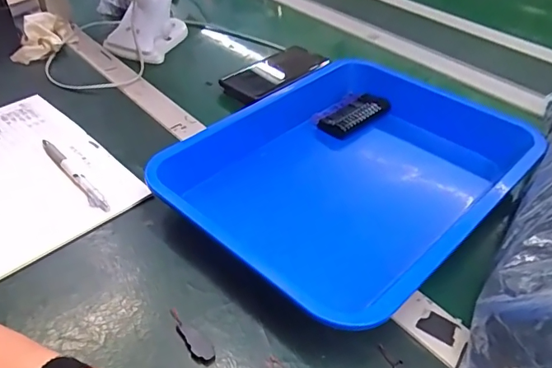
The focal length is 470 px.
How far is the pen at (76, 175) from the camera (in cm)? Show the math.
Opposite edges: (42, 141), (107, 211)
True size across the view ~ 10.6 cm
Apparent size = sqrt((107 - 42)**2 + (211 - 141)**2) = 96 px
Distance from the camera = focal length * true size / apparent size = 470 * 10.6 / 96 = 51.9 cm
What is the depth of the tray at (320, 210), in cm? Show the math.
Opposite edges: (169, 146), (389, 319)
True size across the view ~ 29.0 cm
Apparent size = sqrt((389 - 169)**2 + (319 - 146)**2) = 280 px
Distance from the camera = focal length * true size / apparent size = 470 * 29.0 / 280 = 48.7 cm
